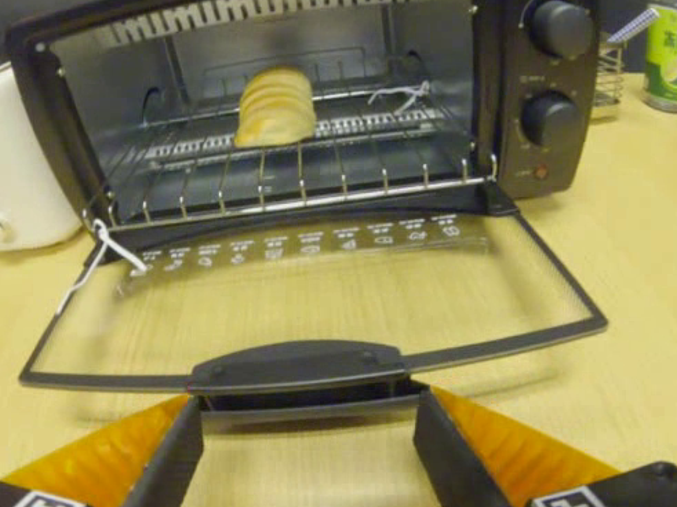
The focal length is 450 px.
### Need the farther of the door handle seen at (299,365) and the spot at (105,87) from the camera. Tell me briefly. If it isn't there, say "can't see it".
It would be the spot at (105,87).

